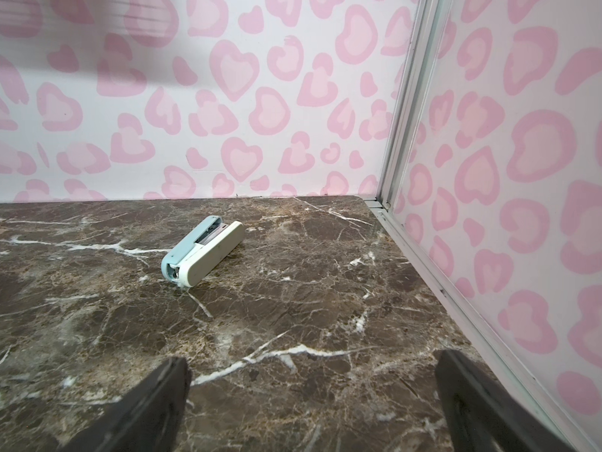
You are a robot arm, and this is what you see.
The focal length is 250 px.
How do the spot at pixel (x=155, y=289) and the spot at pixel (x=35, y=35) compare, which is closer to the camera? Answer in a sentence.
Answer: Of the spot at pixel (x=155, y=289) and the spot at pixel (x=35, y=35), nearest the camera position is the spot at pixel (x=155, y=289).
How do the spot at pixel (x=590, y=422) and the spot at pixel (x=525, y=350) compare, which is closer to the camera? Answer in a sentence.
Answer: Of the spot at pixel (x=590, y=422) and the spot at pixel (x=525, y=350), nearest the camera position is the spot at pixel (x=590, y=422).
How do the spot at pixel (x=222, y=355) and the spot at pixel (x=189, y=164) compare, which is closer to the camera? Answer in a sentence.
Answer: Of the spot at pixel (x=222, y=355) and the spot at pixel (x=189, y=164), nearest the camera position is the spot at pixel (x=222, y=355).
What depth does the camera see the spot at pixel (x=122, y=192) at? Answer in a sentence.
Answer: Looking through the camera, the spot at pixel (x=122, y=192) is about 46.0cm away.
Distance from the spot at pixel (x=590, y=422) to the spot at pixel (x=35, y=35)? Answer in a sentence.
Answer: The actual distance between the spot at pixel (x=35, y=35) and the spot at pixel (x=590, y=422) is close to 75.8cm.
Please determine how far apart the spot at pixel (x=222, y=355) and the spot at pixel (x=189, y=164) are. Answer in a sentence.
Answer: Measured point to point, the spot at pixel (x=222, y=355) and the spot at pixel (x=189, y=164) are 34.1cm apart.
Calculate the distance from the spot at pixel (x=155, y=289) to the spot at pixel (x=525, y=350). Answer in a sentence.
Answer: The vector from the spot at pixel (x=155, y=289) to the spot at pixel (x=525, y=350) has a length of 42.3cm.
